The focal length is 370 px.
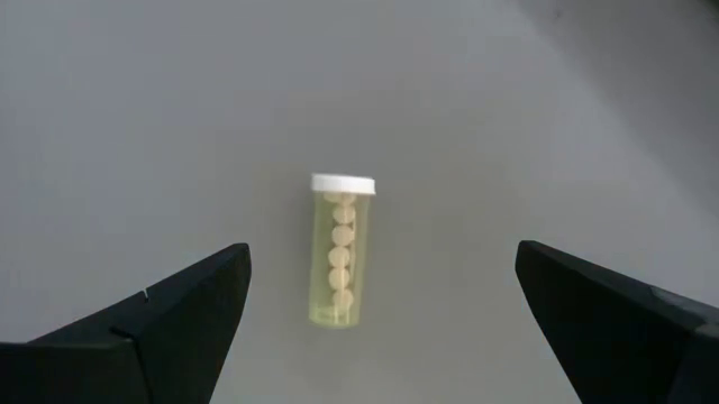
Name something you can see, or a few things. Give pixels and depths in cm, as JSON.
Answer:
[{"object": "yellow-green bottle", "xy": [340, 249], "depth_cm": 16.2}]

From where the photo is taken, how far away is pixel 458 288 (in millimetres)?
168

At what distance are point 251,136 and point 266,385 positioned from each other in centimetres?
11.7

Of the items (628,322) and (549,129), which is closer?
(628,322)

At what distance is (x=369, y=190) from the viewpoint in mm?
149

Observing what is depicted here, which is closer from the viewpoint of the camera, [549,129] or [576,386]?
[576,386]

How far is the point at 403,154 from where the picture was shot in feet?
0.558

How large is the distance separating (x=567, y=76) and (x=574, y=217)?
66mm

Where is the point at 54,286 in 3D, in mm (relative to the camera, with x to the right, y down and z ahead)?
(-145, 41, 172)

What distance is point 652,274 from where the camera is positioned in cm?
16.5

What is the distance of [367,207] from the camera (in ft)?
0.556

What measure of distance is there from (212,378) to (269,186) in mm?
100

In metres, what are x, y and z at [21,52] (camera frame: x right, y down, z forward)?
(-0.163, -0.073, 0.176)

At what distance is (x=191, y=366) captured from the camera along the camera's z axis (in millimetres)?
74

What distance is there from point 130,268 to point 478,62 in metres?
0.191

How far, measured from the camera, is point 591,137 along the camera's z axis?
168 mm

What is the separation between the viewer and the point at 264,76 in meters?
0.173
